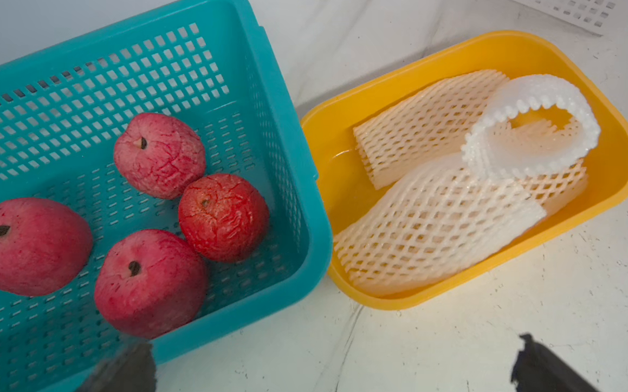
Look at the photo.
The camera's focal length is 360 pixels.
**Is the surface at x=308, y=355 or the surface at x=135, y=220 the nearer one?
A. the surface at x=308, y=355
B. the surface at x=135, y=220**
A

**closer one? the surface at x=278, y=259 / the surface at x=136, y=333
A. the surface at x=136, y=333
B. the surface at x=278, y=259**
A

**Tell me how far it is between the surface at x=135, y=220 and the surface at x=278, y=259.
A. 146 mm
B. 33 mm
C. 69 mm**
A

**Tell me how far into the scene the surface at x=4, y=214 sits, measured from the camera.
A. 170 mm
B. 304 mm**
B

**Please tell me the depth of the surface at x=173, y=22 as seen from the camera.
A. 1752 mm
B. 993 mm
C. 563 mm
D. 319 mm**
D

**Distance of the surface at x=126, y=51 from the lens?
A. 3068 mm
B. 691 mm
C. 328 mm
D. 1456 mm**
C

